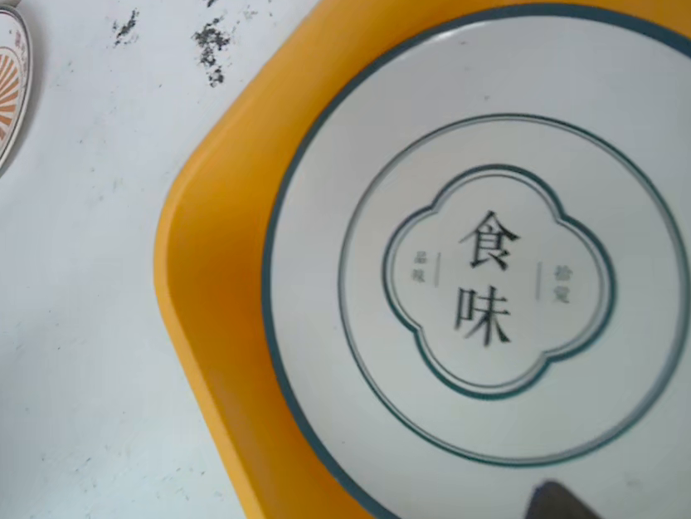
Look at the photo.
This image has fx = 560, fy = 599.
[request] I need the depth offset of the spot at x=72, y=115 relative to the spot at x=347, y=66, please. Reply in plain English.
[reply] About 15.5 centimetres.
[request] What is the depth value of the spot at x=359, y=321? Reply in plain English.
[reply] Its depth is about 23.3 centimetres.
[request] Estimate the real-world distance between the spot at x=564, y=182 and the spot at x=359, y=321. Reply in plain English.
[reply] About 8.9 centimetres apart.
[request] is the spot at x=579, y=395 closer than 40 centimetres to the camera
(yes/no)
[reply] yes
